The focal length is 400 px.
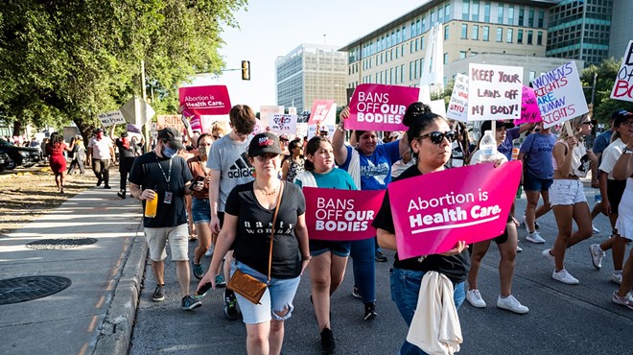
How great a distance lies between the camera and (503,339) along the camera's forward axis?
3.61m

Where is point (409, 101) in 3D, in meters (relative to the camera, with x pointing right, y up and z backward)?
(1.15, 0.95, -4.96)

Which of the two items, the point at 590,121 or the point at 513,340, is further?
the point at 590,121

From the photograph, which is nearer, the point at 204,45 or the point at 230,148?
the point at 230,148

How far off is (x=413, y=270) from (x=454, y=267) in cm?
22

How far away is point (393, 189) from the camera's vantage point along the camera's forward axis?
225 centimetres

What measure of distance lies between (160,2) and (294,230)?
12040 millimetres

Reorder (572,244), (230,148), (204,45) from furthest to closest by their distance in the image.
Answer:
(204,45) → (572,244) → (230,148)

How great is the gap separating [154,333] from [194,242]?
11.2 feet

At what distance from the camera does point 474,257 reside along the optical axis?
169 inches

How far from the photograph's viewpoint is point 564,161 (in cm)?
494

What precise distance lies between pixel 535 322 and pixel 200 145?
4723 mm

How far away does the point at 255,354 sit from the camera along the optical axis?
266cm

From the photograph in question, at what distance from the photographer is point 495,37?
67.9 m

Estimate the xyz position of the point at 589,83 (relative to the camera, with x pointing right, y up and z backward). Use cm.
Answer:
(3082, 1056, -4519)

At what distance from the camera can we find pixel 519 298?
178 inches

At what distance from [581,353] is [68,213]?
395 inches

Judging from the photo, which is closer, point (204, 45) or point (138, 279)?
point (138, 279)

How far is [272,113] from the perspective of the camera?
53.3 ft

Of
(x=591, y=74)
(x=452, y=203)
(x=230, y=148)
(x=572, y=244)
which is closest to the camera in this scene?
(x=452, y=203)

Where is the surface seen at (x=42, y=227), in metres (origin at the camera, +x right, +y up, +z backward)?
(-5.32, -0.98, -7.78)

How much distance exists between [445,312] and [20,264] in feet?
19.2

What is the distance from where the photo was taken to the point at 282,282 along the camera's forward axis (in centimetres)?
279
